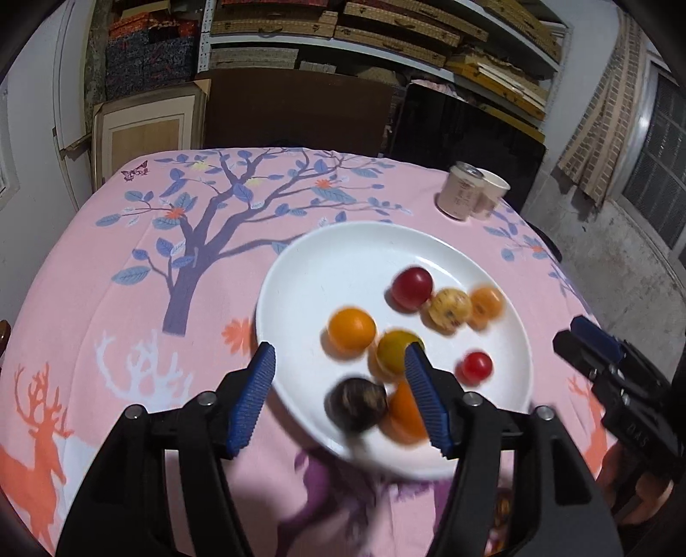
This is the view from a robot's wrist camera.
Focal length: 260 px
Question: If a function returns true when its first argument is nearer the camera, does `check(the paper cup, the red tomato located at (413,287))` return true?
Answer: no

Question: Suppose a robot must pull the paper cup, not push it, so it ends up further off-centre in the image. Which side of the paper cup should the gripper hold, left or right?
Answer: right

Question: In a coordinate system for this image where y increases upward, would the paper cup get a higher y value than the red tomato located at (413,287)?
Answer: yes

